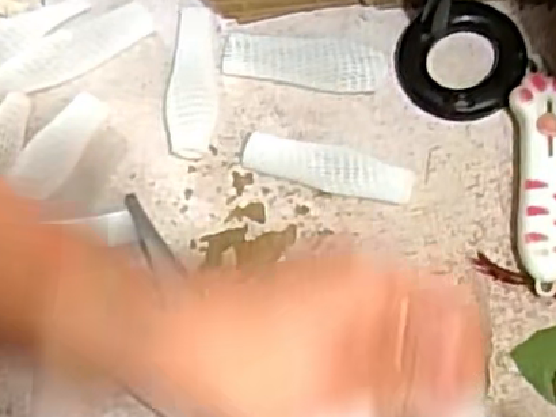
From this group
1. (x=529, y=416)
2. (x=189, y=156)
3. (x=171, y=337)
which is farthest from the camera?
(x=189, y=156)

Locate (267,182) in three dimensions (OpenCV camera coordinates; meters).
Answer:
(-0.005, -0.013, 0.451)

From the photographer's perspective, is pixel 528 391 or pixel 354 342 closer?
pixel 354 342

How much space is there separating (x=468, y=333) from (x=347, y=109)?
0.678 feet

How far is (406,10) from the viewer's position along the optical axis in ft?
1.602

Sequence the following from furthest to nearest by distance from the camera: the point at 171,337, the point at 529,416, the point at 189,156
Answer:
the point at 189,156
the point at 529,416
the point at 171,337

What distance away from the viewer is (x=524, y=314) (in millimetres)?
427

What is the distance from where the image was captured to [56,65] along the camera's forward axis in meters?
0.474

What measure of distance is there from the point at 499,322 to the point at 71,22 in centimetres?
28.1

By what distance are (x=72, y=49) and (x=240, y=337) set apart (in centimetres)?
26.4

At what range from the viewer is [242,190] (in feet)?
1.492

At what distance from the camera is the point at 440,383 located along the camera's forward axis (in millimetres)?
279

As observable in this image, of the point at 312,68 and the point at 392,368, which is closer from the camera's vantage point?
the point at 392,368

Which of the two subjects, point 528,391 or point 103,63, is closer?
point 528,391

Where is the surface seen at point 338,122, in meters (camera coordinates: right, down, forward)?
(0.033, -0.046, 0.464)

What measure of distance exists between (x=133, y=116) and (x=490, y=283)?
0.208 m

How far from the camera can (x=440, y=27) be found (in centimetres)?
47.5

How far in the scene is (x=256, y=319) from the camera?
268mm

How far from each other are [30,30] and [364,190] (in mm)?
202

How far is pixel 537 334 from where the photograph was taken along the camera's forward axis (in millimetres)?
423

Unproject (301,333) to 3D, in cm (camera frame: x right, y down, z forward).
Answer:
(0.7, 3.9, 26.9)

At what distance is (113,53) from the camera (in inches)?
18.99

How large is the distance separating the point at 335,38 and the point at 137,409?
0.716ft
